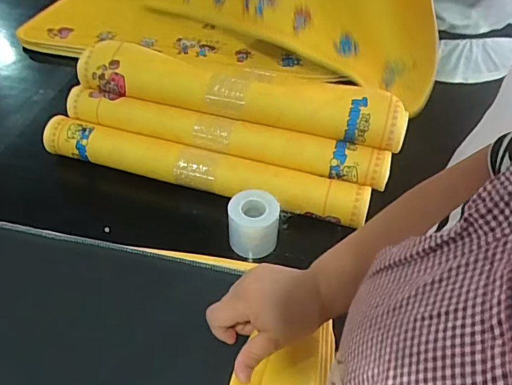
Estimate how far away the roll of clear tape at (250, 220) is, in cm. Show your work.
Edge pixels: (253, 189), (253, 259)
Actual span: about 9.5 cm
Span in the image = 259 - 189 = 70 px
Focal length: about 440 px
Distance = focal length * actual span / span in the image = 440 * 9.5 / 70 = 59.7 cm
